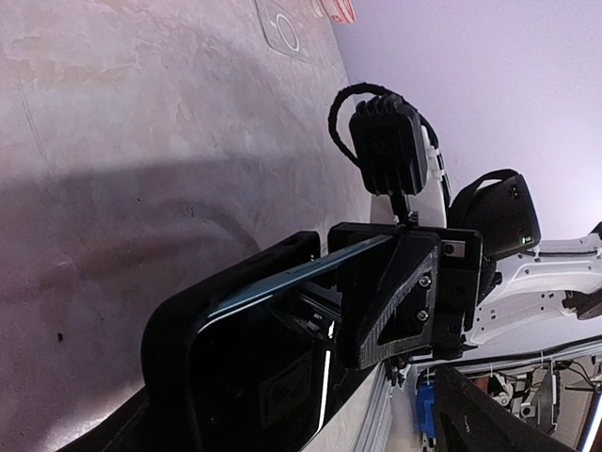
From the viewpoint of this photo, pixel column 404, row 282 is 152 millimeters away.
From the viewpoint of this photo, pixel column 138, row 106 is 147 millimeters away.
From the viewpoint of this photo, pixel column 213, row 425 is 69 millimeters away.
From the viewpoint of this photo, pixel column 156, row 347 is 64 millimeters away.
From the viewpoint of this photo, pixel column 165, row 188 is 159 millimeters away.
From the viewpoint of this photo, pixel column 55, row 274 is 98 millimeters away.
